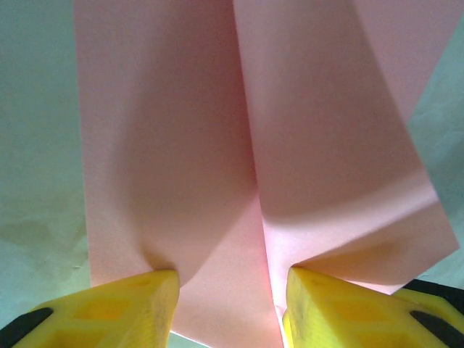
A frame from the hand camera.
(1) How far left or right should I steer the arm to line up with the paper at pixel (x=191, y=83) (mm)?
Solution: left: 9 mm
(2) To aim at the paper at pixel (x=191, y=83), must I shift up or down in what my camera sees?
Solution: up
